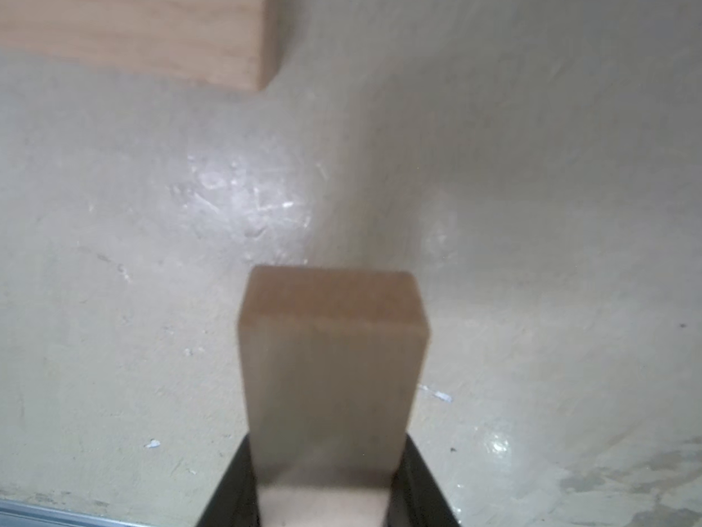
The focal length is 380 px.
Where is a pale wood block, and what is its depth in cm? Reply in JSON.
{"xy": [337, 452], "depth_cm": 7.2}
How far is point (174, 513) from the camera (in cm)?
20.8
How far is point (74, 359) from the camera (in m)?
0.15
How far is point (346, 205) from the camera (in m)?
0.10
